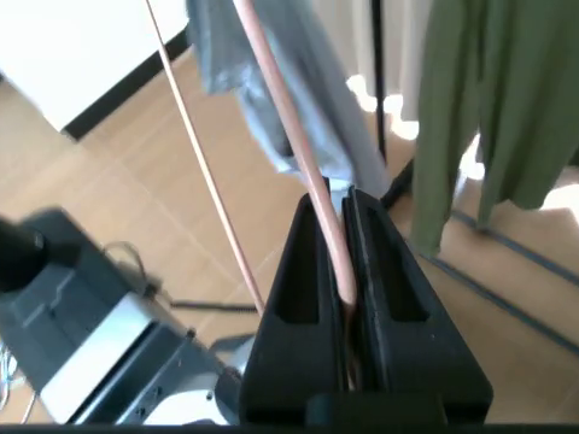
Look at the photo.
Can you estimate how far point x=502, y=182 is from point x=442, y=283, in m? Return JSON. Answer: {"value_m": 0.544}
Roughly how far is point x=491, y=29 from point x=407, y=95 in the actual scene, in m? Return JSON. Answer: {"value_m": 0.756}
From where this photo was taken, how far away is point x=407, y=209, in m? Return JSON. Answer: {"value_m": 1.148}
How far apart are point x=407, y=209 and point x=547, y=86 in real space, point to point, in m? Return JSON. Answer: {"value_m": 0.739}
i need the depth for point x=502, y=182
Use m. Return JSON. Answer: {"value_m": 0.559}
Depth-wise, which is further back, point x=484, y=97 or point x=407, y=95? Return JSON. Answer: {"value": "point x=407, y=95"}
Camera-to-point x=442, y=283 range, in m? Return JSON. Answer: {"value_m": 1.039}
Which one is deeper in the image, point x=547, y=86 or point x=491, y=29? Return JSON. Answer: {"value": "point x=547, y=86"}
